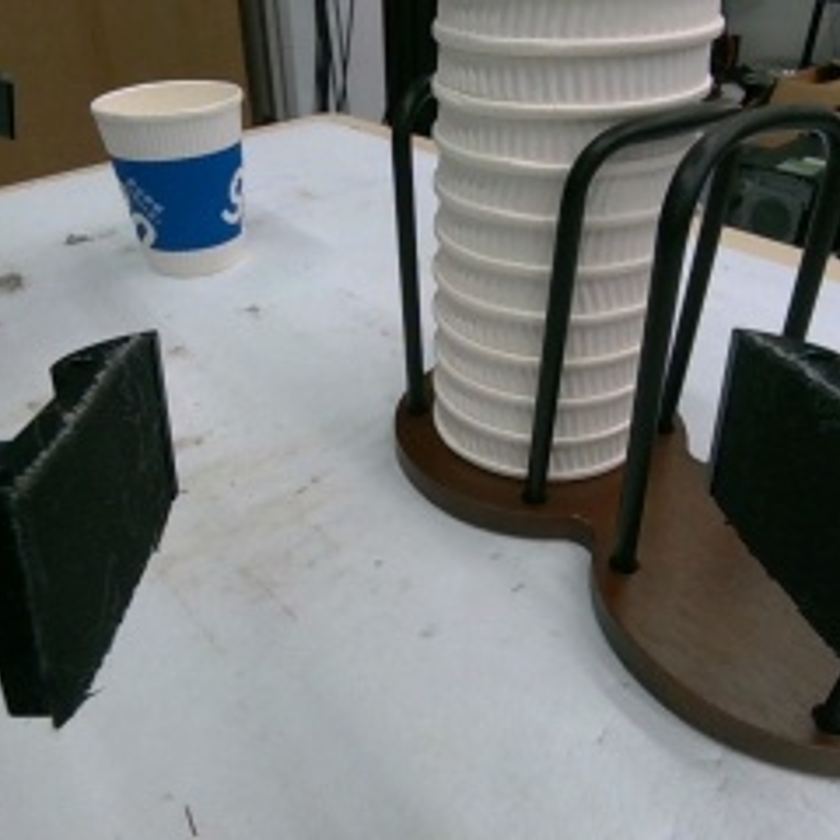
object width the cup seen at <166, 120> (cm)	6.2
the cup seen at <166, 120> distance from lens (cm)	37.5
